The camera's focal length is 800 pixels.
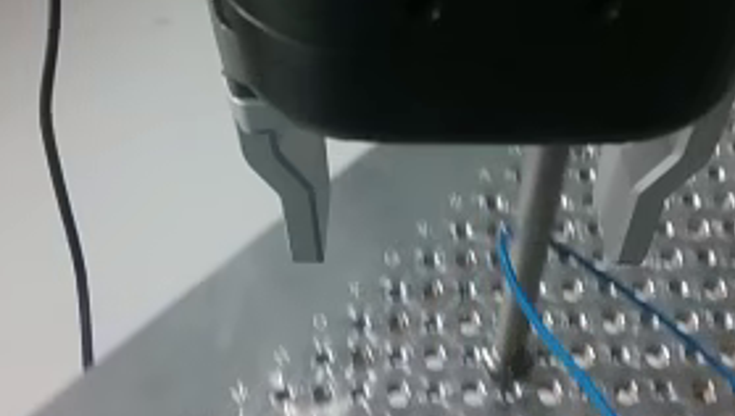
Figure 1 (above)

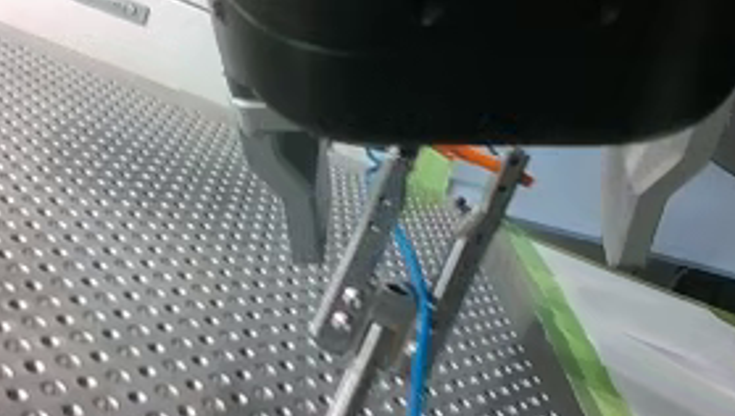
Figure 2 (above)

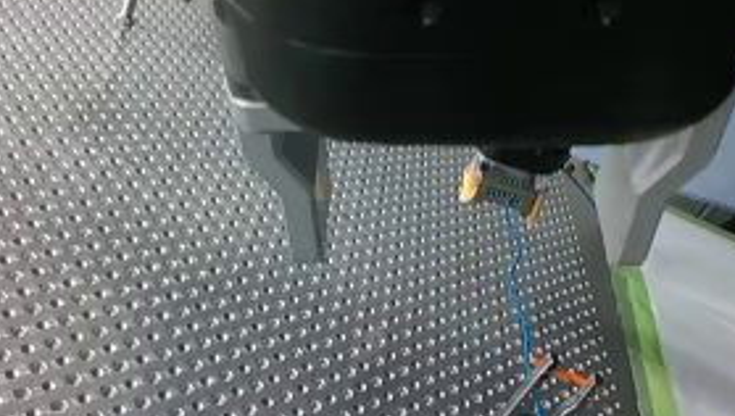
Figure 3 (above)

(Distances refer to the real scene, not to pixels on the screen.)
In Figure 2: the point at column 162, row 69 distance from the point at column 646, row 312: 805 mm.
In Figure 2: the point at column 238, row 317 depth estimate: 421 mm.
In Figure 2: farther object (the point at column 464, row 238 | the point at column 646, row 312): The point at column 646, row 312.
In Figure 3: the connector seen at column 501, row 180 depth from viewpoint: 511 mm.
